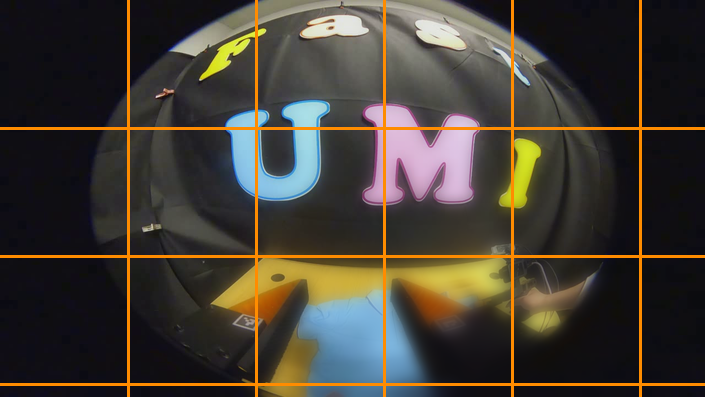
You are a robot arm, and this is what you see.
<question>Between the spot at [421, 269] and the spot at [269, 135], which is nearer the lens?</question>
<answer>The spot at [269, 135].</answer>
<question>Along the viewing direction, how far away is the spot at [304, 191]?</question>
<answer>Approx. 487 mm.</answer>
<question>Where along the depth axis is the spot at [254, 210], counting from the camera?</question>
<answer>Approx. 530 mm.</answer>
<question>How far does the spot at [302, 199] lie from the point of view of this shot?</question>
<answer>Approx. 506 mm.</answer>
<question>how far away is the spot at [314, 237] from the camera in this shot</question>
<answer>Approx. 574 mm.</answer>
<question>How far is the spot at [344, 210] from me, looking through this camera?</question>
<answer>Approx. 516 mm.</answer>
